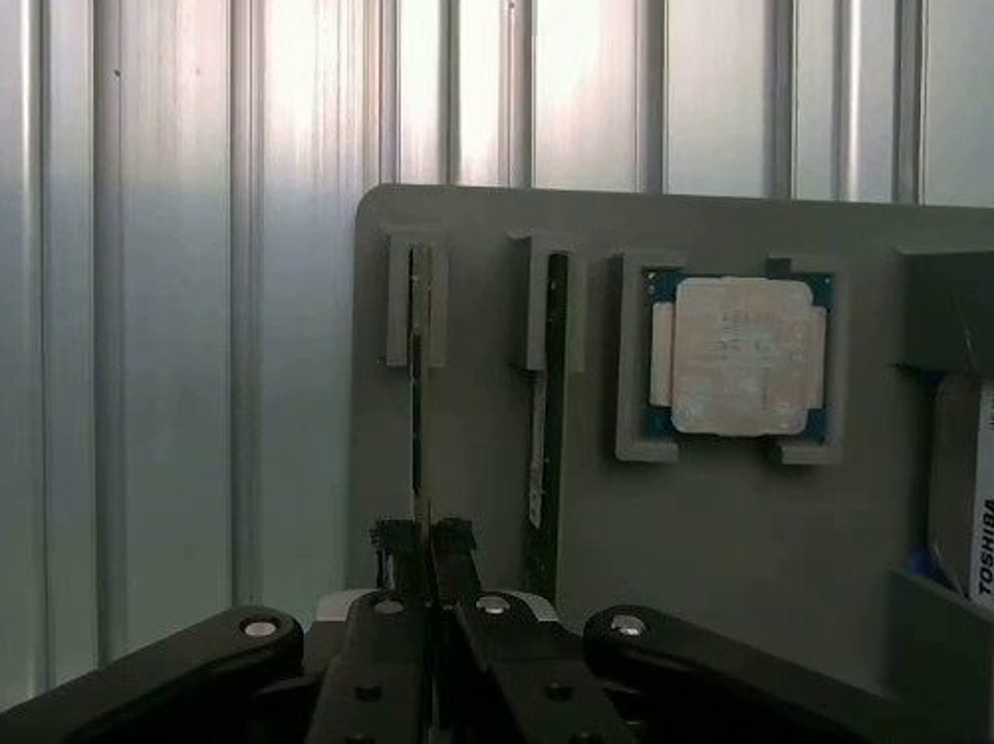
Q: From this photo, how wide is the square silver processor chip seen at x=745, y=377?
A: Roughly 4.3 centimetres.
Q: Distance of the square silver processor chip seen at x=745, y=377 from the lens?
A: Roughly 21.3 centimetres.
